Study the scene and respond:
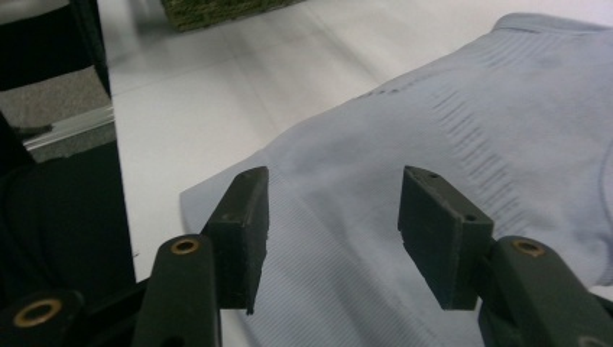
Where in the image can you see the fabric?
[506,109]

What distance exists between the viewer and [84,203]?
0.292 meters

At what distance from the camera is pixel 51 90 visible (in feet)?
4.236

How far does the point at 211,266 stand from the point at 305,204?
107 mm

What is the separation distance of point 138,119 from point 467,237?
245 millimetres

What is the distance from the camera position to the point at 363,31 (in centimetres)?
29.4

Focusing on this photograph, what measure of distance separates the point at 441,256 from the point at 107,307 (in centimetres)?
7.4

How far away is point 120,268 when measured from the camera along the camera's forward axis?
0.262m

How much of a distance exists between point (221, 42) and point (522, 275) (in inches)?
11.70

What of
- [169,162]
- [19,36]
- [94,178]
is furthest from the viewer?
[19,36]

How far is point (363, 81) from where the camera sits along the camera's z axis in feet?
0.837

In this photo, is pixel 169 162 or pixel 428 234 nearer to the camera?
pixel 428 234

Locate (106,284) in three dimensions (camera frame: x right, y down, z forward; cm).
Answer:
(-16.3, 9.1, 25.5)

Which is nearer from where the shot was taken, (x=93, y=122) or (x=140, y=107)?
(x=140, y=107)

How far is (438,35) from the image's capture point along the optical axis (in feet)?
0.936

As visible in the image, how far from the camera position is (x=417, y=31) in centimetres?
29.0

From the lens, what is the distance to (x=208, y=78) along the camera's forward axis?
0.264 meters

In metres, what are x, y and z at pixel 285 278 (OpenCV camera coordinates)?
(-0.010, 0.052, 0.155)
